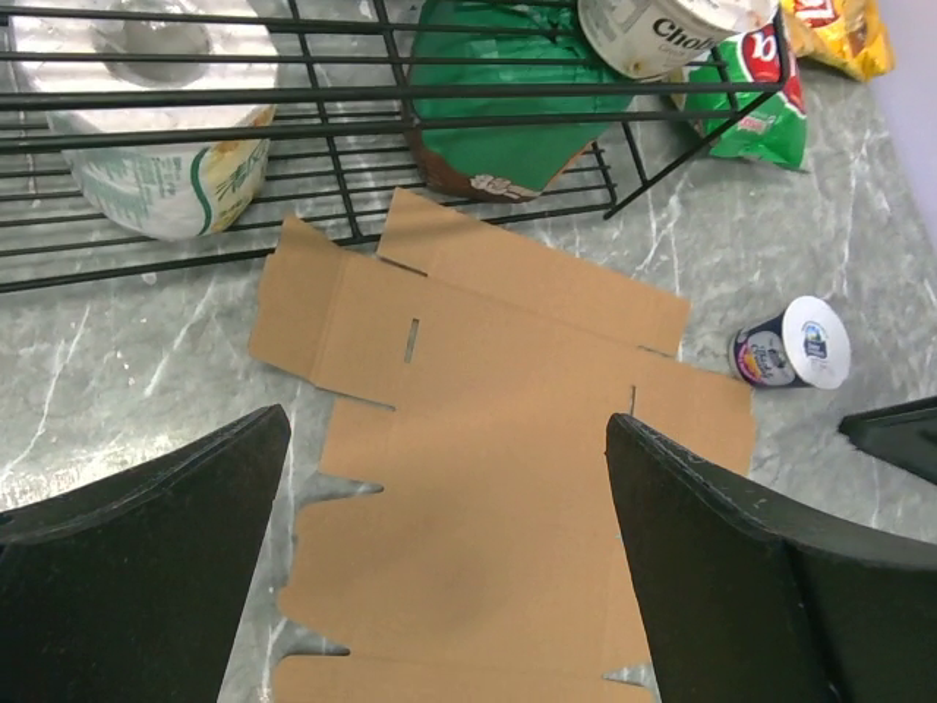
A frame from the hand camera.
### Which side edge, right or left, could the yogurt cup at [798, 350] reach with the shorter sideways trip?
right

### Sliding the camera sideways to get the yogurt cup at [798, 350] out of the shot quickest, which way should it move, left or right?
left

